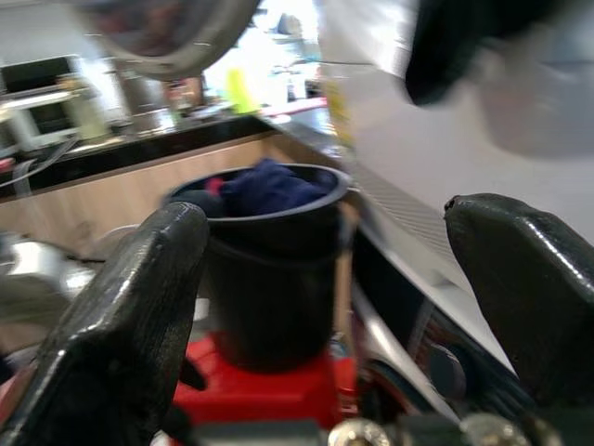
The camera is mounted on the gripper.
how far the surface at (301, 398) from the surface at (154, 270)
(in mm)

Approx. 495 mm.

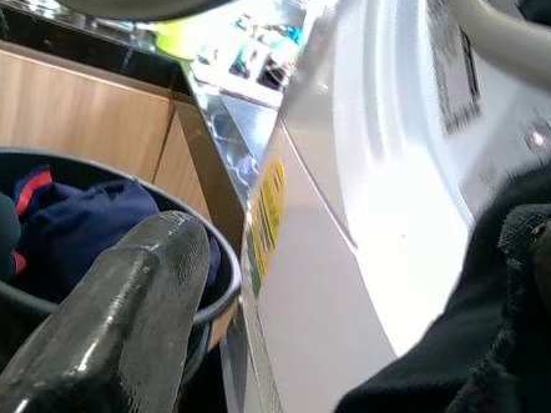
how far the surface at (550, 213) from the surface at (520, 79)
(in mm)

Approx. 105 mm.

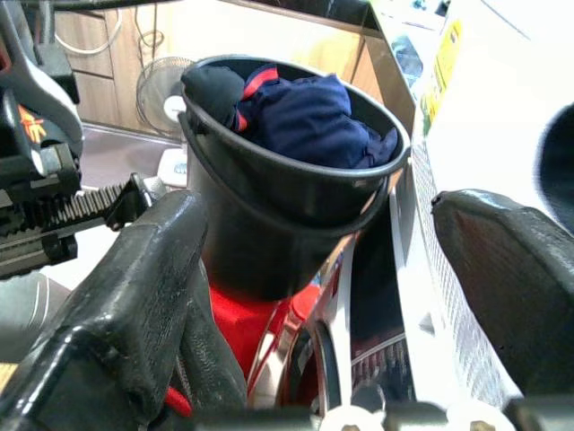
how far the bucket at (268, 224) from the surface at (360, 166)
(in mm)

Approx. 136 mm.

